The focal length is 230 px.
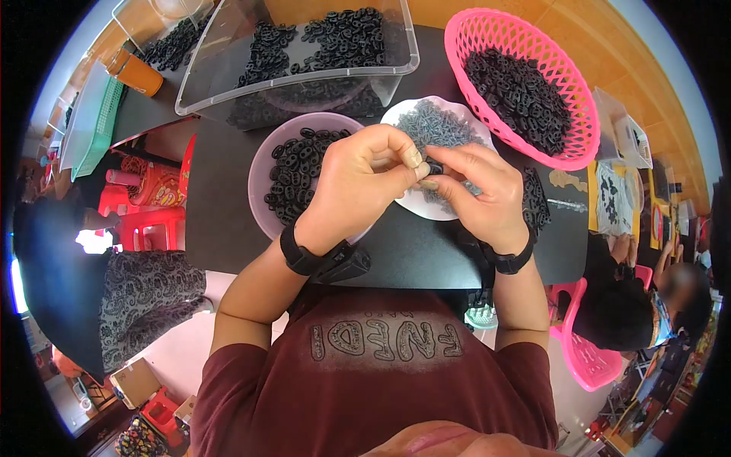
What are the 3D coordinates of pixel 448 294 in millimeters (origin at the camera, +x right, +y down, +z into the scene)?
(160, 123, 451)

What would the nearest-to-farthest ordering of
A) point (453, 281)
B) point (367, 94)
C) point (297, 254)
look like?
point (297, 254)
point (367, 94)
point (453, 281)

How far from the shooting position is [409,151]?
0.186 meters

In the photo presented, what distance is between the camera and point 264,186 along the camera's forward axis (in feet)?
0.977

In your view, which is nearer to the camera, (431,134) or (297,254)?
(297,254)

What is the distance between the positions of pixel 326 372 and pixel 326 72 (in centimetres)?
28.5

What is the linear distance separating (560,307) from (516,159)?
2.486 feet

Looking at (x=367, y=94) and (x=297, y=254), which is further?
(x=367, y=94)

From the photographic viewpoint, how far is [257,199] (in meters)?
0.292

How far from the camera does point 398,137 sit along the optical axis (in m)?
0.180

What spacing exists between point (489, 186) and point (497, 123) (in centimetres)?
10.5

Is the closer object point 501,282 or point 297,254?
point 297,254

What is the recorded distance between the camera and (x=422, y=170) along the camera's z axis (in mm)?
207

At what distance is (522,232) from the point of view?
0.206 metres

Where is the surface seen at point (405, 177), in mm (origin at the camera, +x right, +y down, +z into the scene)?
(30, -50, 198)

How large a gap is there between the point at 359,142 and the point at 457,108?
8.58 inches

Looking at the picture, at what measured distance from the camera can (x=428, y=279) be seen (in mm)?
328

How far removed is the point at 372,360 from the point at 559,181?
42.2 cm

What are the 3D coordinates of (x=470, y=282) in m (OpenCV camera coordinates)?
(0.151, 0.071, 0.326)

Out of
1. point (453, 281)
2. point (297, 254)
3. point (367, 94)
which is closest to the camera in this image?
point (297, 254)

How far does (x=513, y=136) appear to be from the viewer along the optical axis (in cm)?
22.1

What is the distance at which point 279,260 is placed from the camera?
0.224 meters

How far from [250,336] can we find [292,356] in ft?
0.292
